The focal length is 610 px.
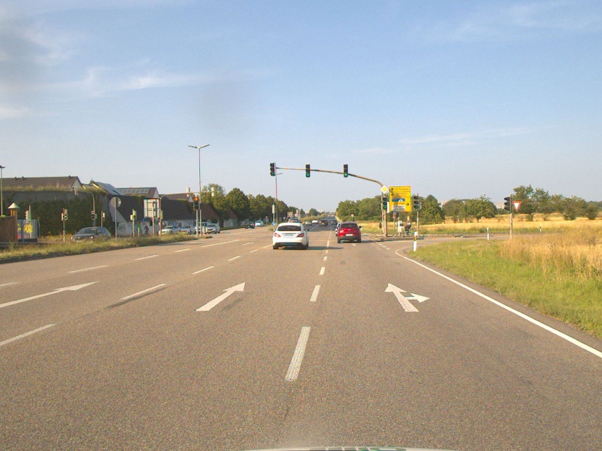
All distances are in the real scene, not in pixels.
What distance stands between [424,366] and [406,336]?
165 cm

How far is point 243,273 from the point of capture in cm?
1797

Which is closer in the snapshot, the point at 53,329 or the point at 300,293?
the point at 53,329

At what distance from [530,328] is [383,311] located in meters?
2.55

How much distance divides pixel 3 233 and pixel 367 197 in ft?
97.5

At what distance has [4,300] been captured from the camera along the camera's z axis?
1187cm

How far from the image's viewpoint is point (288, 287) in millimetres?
13986

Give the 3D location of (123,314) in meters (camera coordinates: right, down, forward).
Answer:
(-2.90, 1.39, 10.05)

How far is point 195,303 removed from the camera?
1147 centimetres

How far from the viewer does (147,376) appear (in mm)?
6074

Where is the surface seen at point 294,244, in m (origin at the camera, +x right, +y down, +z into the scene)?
(-0.34, 0.95, 32.18)

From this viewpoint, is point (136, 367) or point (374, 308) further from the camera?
point (374, 308)

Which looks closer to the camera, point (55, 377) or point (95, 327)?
point (55, 377)

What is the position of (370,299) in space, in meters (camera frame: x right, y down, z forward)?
(1.34, 1.36, 11.73)

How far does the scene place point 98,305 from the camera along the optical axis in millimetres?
11140

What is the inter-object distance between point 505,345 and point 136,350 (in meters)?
4.41

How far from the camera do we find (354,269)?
1908 cm

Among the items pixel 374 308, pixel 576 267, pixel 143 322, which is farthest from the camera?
pixel 576 267

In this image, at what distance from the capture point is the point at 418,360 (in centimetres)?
663

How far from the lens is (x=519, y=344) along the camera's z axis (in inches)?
293

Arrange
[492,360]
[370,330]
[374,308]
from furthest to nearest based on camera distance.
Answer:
[374,308] > [370,330] > [492,360]

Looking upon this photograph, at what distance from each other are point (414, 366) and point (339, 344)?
1415 millimetres

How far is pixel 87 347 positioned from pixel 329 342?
117 inches
